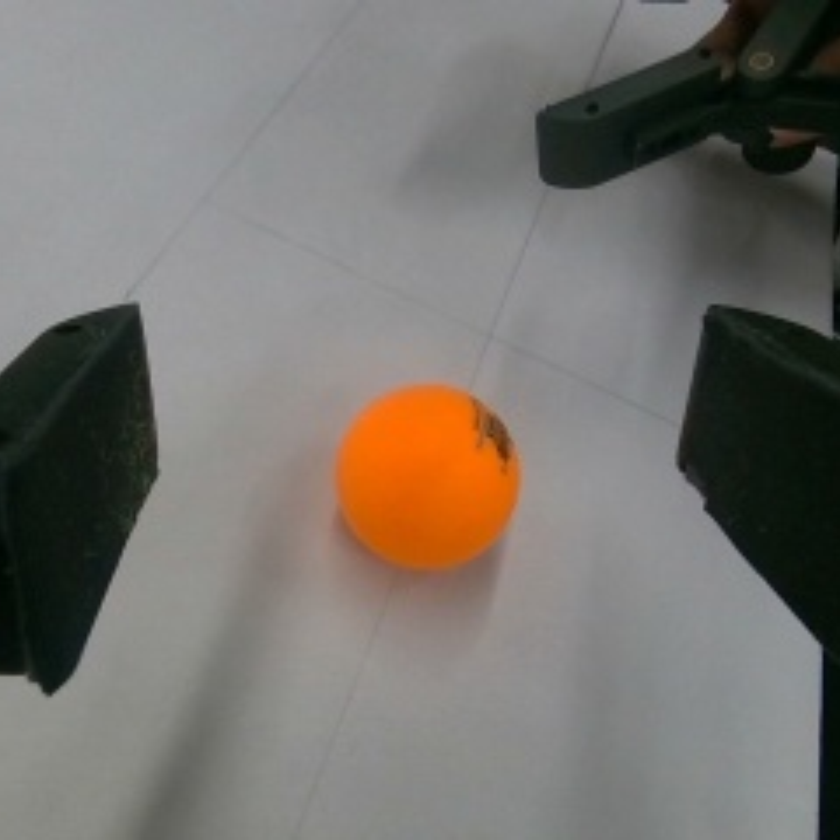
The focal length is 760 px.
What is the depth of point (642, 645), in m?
0.183
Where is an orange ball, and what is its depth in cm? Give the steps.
Location: (428, 463)
Edges: (337, 477), (519, 477)
Apparent span = 519 - 337 = 182 px
Real span ~ 3.8 cm
Distance from the camera = focal length * real span / apparent span = 760 * 3.8 / 182 = 15.9 cm
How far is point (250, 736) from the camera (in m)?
0.152
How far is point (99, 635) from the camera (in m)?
0.155
